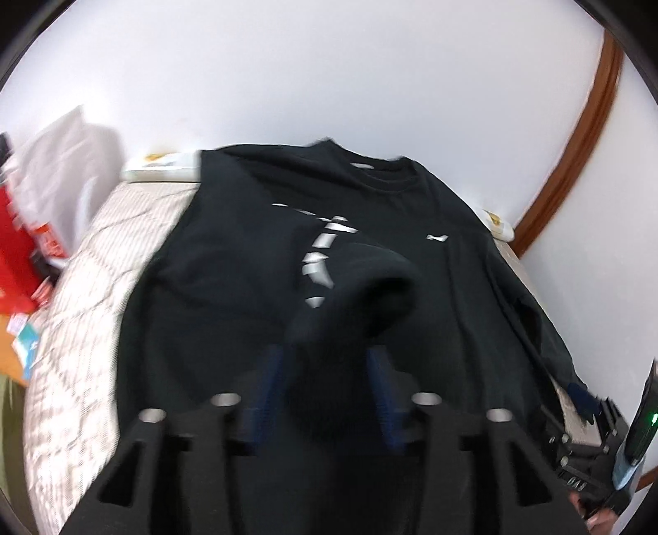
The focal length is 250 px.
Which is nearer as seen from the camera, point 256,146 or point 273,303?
point 273,303

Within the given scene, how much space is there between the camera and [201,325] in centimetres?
18.9

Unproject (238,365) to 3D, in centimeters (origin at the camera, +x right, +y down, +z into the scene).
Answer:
(-7.1, 7.6, 18.2)

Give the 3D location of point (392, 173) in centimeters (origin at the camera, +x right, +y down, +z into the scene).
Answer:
(10.5, -15.9, 40.1)

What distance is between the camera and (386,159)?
1.339 feet

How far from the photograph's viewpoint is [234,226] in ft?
0.825

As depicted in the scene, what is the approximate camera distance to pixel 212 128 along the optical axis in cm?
33.2

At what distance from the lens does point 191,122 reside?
0.315 metres

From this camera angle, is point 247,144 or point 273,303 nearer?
point 273,303

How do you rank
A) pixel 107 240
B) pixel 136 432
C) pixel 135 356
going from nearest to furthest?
pixel 136 432 < pixel 135 356 < pixel 107 240

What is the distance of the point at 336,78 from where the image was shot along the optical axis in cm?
30.2

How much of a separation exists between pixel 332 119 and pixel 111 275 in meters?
0.367

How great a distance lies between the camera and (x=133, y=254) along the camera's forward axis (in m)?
0.227

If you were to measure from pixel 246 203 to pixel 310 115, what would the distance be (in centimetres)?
18.6

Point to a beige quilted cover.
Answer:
(89, 297)

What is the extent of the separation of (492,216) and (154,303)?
634mm

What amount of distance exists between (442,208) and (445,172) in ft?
0.266

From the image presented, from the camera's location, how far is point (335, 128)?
36.4cm
